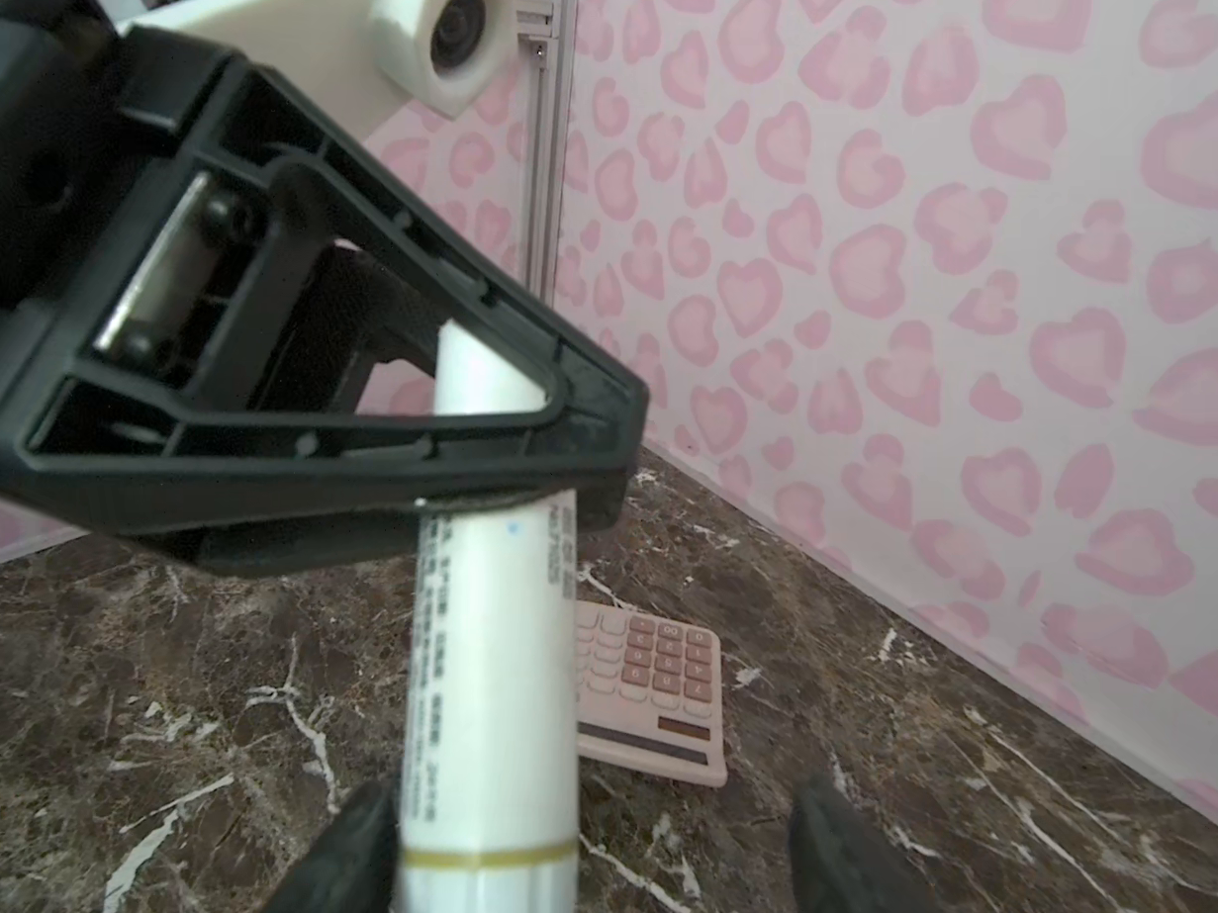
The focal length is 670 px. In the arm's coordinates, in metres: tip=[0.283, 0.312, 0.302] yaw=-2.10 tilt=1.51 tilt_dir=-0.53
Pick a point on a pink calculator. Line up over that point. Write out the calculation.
Pink calculator: pixel (657, 694)
Spot straight below the gripper: (582, 767)
Error right in the picture ~ 0.073 m
Error up in the picture ~ 0.227 m
Picture right, in the arm's axes = (cos(yaw), sin(yaw)) = (cos(-2.10), sin(-2.10)) = (-0.505, -0.863)
Picture up, in the arm's axes = (-sin(yaw), cos(yaw)) = (0.863, -0.505)
Move = error right * picture right + error up * picture up = 0.073 * (-0.505, -0.863) + 0.227 * (0.863, -0.505) = (0.159, -0.178) m
New position = tip + move = (0.283, 0.312) + (0.159, -0.178) = (0.442, 0.134) m
Distance to move = sqrt(0.159**2 + (-0.178)**2) = 0.239 m
Lined up before moving (within 0.02 m)? 0.239 >= 0.02, so no
